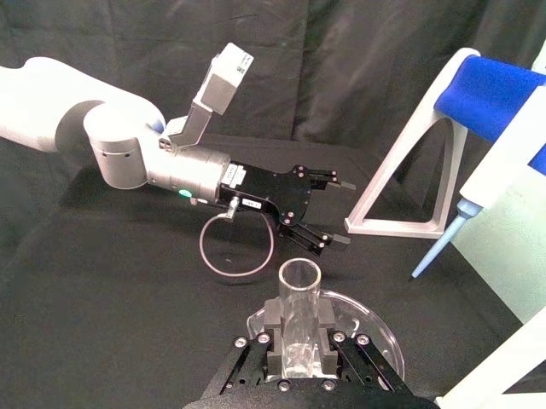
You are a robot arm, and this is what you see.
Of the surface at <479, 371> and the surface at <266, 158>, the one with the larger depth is the surface at <266, 158>.
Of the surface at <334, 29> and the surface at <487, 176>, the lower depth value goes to the surface at <487, 176>.
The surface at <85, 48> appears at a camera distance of 68.2 cm.
